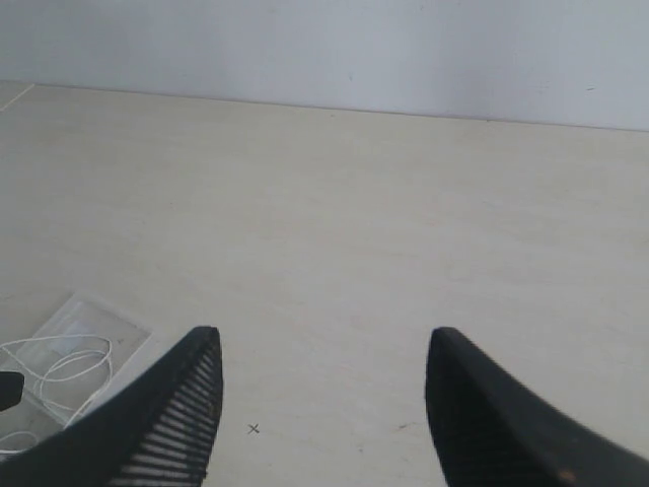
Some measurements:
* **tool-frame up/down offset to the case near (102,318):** Down: 182mm
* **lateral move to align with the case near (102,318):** Left: 208mm
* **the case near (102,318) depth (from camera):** 486mm
